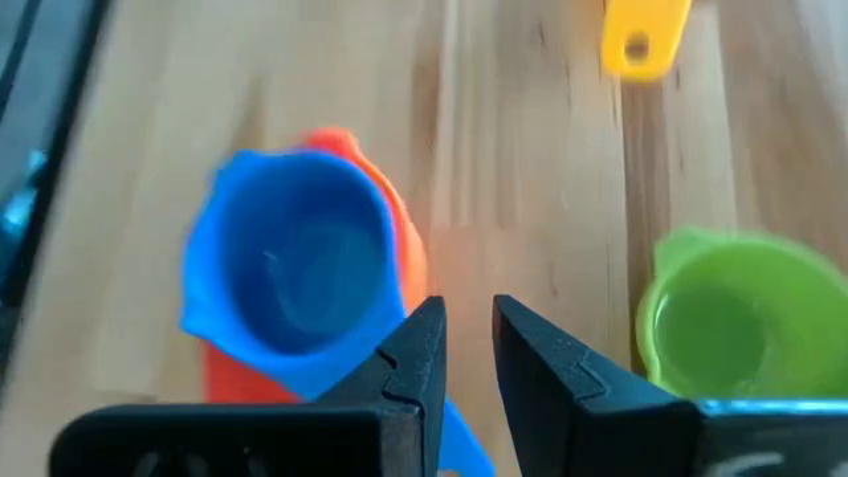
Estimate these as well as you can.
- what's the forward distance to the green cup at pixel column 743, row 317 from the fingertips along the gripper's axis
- Roughly 4.6 cm ahead of the tips.
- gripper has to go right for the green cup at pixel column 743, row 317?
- Yes
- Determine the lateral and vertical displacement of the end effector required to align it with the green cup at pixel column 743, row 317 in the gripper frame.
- Shift 10.8 cm to the right and 2.9 cm down.
